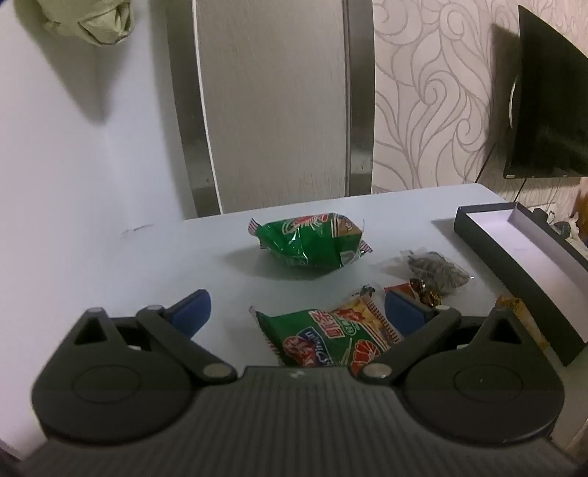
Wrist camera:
**Question:** What's the camera's distance to the point at x=255, y=242?
Options: 40.2 cm | 74.1 cm
**Answer:** 40.2 cm

**Question:** Estimate the distance between the camera and the point at x=258, y=414.
Options: 8.8 cm | 4.5 cm | 17.4 cm
**Answer:** 4.5 cm

**Question:** How much distance separates the camera from the point at x=304, y=292?
Options: 31.2 cm | 22.2 cm
**Answer:** 31.2 cm

**Question:** Estimate the distance between the camera and the point at x=67, y=208.
Options: 72.5 cm | 34.8 cm | 16.7 cm
**Answer:** 34.8 cm

**Question:** As seen in the photo, which lies farther from the camera: the point at x=69, y=266 or the point at x=210, y=336?
Options: the point at x=69, y=266 | the point at x=210, y=336
**Answer:** the point at x=69, y=266

**Question:** Distance of the point at x=97, y=94 from the lens?
Options: 69.9 cm | 117.5 cm | 41.6 cm
**Answer:** 41.6 cm

**Question:** Using depth, how far is the point at x=255, y=242 from the point at x=258, y=414?
Options: 19.5 cm | 10.5 cm | 36.2 cm
**Answer:** 36.2 cm

